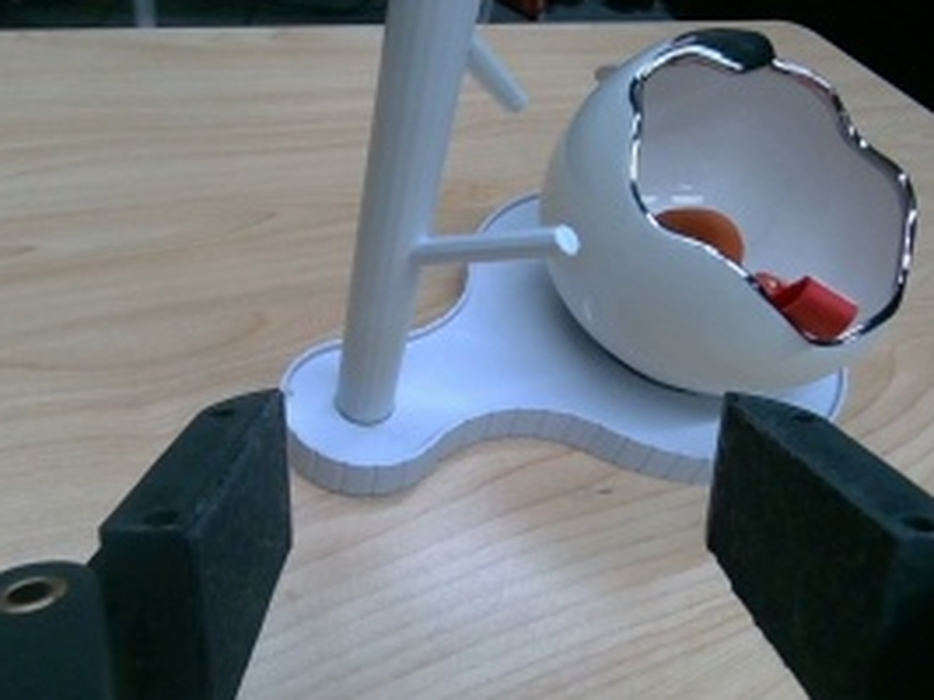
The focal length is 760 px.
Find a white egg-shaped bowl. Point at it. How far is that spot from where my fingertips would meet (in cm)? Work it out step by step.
Where the fingertips would meet: at (495, 453), depth ≈ 11.4 cm
White egg-shaped bowl: at (711, 127), depth ≈ 30.6 cm
Ahead = object depth - fingertip depth = 30.6 - 11.4 = 19.2 cm
Right of the fingertips ≈ 10.4 cm
Down from the fingertips ≈ -11.9 cm
Total distance = √(ahead² + right² + down²) = √(19.2² + 10.4² + (-11.9)²) = 24.9 cm
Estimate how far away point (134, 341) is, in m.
0.28
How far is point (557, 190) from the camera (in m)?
0.26
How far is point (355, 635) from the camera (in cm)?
22.0
